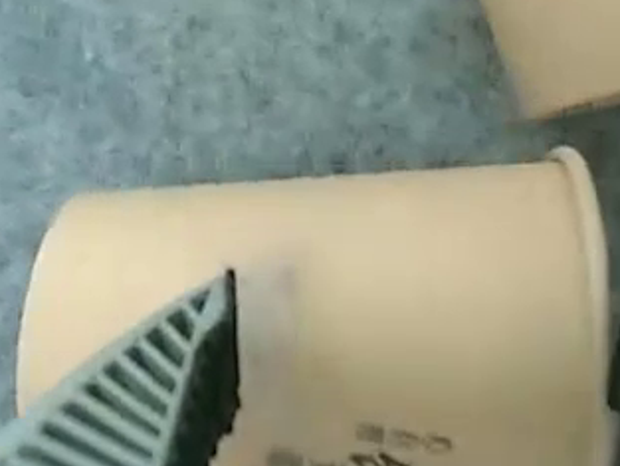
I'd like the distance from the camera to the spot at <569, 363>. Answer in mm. 128 millimetres
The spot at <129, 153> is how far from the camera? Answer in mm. 198 millimetres
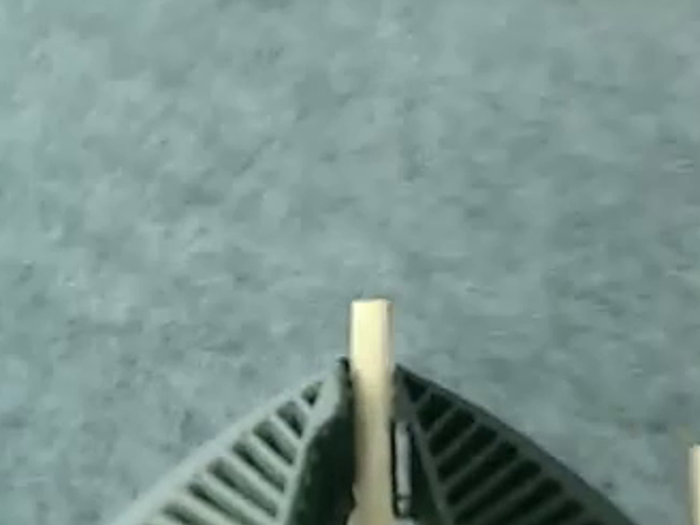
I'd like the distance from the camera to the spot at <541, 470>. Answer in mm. 103 millimetres
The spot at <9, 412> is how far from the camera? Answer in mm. 199 millimetres
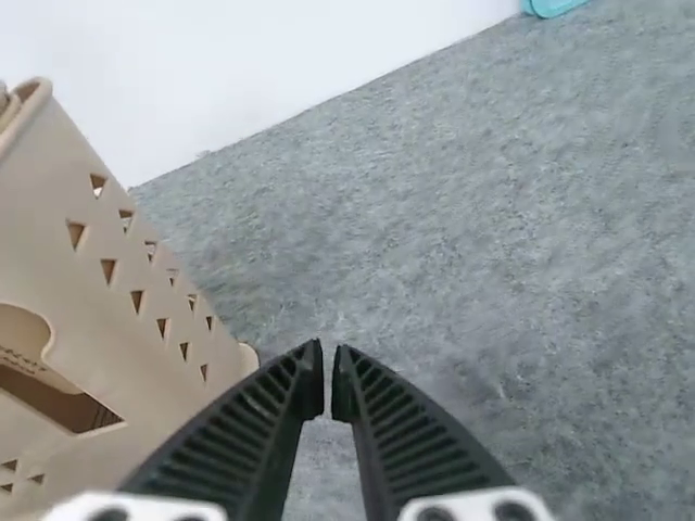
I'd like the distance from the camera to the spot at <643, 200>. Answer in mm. 227 millimetres
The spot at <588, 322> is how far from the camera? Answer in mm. 201 millimetres
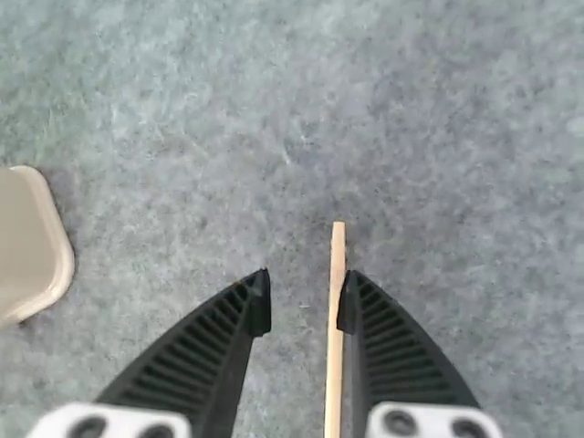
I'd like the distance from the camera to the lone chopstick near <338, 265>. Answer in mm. 165 millimetres
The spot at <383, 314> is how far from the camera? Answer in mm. 110 millimetres
